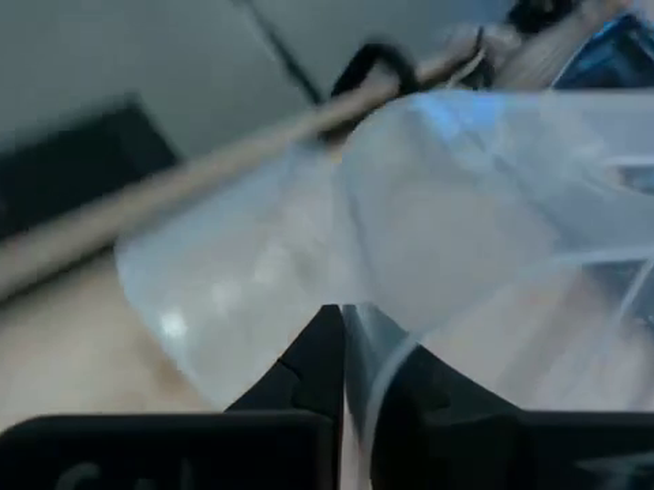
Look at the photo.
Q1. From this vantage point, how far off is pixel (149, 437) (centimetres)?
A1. 3.5 cm

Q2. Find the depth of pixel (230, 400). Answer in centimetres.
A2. 36.6 cm

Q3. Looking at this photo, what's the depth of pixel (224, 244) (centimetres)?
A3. 40.7 cm

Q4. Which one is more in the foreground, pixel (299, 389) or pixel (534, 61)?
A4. Pixel (299, 389)

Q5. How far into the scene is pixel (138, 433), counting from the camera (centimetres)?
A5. 3.4 cm

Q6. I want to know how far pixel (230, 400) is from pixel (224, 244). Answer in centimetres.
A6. 13.9 cm

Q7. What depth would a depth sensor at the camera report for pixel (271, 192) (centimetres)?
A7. 44.7 cm

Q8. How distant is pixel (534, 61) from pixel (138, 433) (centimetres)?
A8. 53.0 cm

